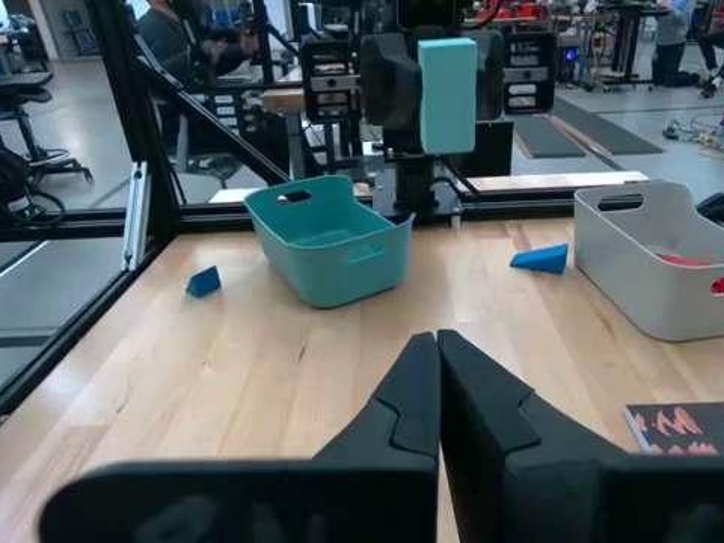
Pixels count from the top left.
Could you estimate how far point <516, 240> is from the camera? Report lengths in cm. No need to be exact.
62 cm
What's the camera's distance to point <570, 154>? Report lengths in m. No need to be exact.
3.39 m
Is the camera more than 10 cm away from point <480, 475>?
no
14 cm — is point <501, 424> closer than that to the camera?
yes
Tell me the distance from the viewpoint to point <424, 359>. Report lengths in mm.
88 mm
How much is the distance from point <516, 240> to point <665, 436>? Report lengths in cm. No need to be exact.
33 cm
